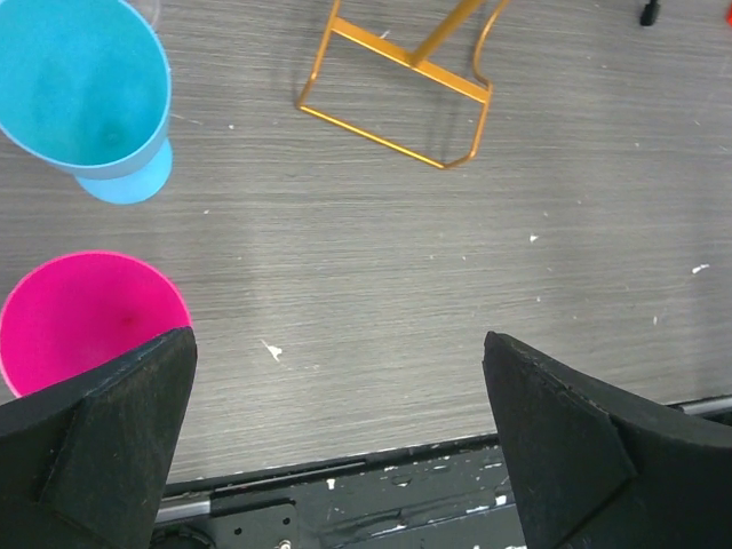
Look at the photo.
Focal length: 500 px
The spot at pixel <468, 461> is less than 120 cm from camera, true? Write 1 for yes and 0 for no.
1
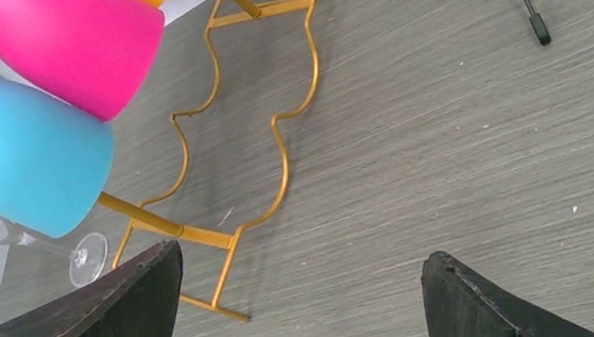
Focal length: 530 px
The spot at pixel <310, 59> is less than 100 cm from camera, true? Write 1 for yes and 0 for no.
1
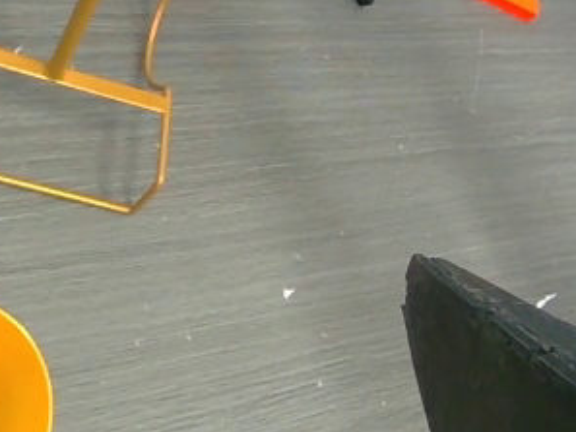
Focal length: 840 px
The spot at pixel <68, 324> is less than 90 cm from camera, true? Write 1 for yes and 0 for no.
1
